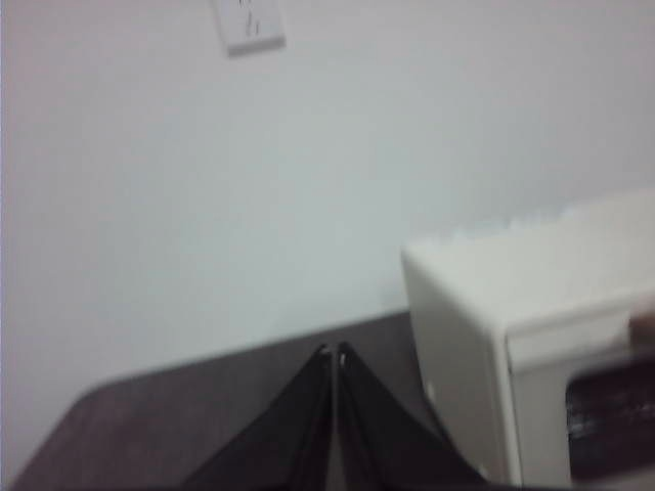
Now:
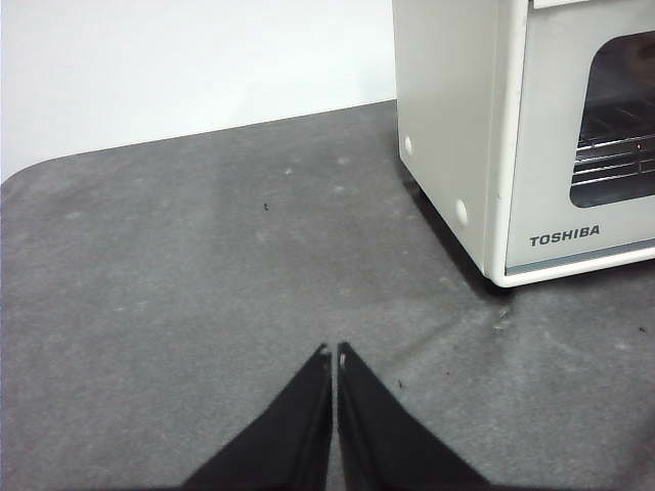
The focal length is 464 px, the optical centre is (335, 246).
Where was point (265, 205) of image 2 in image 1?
hidden
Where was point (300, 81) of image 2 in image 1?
[328, 301]
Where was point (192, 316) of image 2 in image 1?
out of view
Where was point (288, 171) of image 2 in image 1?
hidden
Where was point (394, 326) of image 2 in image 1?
out of view
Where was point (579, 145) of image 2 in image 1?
[568, 446]
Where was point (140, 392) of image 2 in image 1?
out of view
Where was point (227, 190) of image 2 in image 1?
hidden
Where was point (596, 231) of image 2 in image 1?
out of view
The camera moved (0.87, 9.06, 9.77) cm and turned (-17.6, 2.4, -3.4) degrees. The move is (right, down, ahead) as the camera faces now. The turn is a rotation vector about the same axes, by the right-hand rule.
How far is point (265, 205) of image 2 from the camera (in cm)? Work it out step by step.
Same point in image 1: hidden, so can't triangulate
Estimated depth: about 47.3 cm
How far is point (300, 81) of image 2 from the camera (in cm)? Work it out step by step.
Same point in image 1: (328, 301)
Lens distortion: small
Corrected for the turn = (328, 301) rotated by (17.6, -2.4, 3.4) degrees = (309, 156)
Disparity in y = 156 - 81 = 75 px
Pixels from centre = 156 - 246 = -90 px
Depth = (focal length * move down - pixels from centre * move ahead) / disparity = (464 * 9.06 - (-90) * 9.77) / 75 = (4203.84 - (-879.3)) / 75 = 5083.14 / 75 = 67.8 cm
